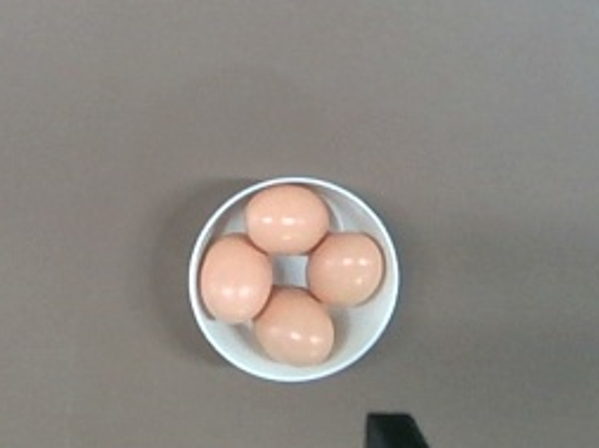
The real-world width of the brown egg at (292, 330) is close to 4.4 centimetres.
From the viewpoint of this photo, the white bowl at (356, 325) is 53.2 centimetres away.
